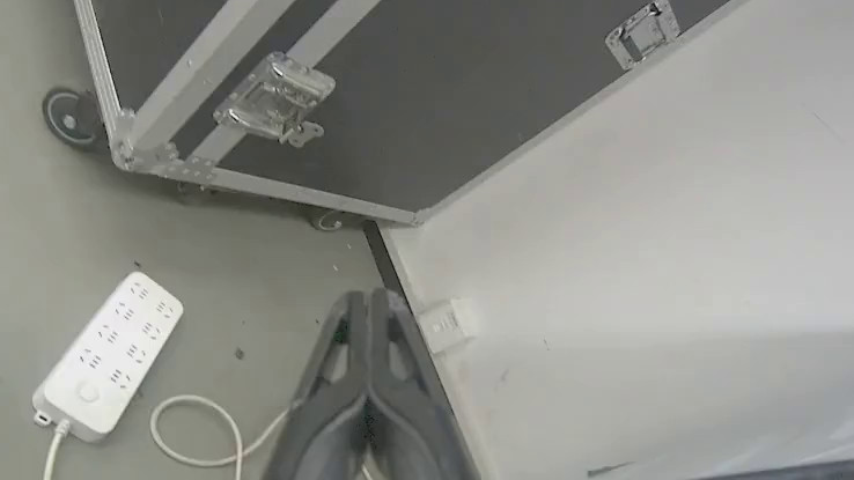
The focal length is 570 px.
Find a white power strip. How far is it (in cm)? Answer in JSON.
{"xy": [83, 397], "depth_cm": 68.6}
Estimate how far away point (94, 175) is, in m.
0.93
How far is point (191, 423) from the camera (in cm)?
80.6
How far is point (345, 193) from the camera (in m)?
1.16
